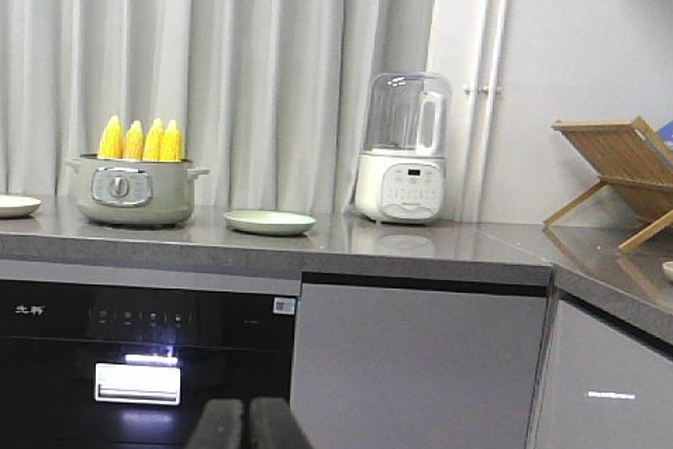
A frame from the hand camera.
Dragging the wooden rack at pixel (x=630, y=166) to the left in the image: toward the centre or away from the centre?
(A) away from the centre
(B) toward the centre
B
In the picture, is moving to the wooden rack at pixel (x=630, y=166) from the centre a move towards or away from the left edge?
(A) towards
(B) away from
B
